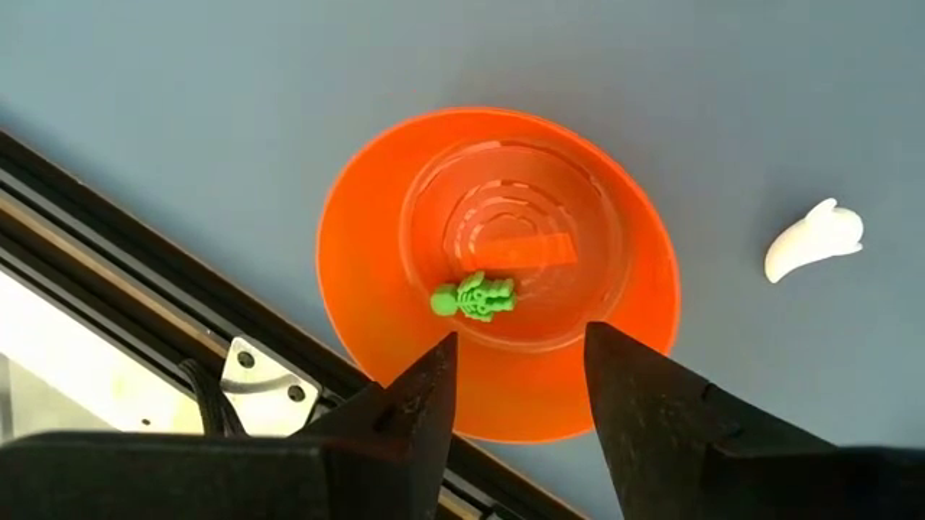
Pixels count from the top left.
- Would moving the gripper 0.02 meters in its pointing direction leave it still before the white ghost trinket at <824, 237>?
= yep
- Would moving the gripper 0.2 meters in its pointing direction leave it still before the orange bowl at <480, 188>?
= nope
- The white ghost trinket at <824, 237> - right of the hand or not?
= yep
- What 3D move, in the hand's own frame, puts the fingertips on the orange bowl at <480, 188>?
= 0.005 meters left, 0.022 meters up, 0.082 meters forward
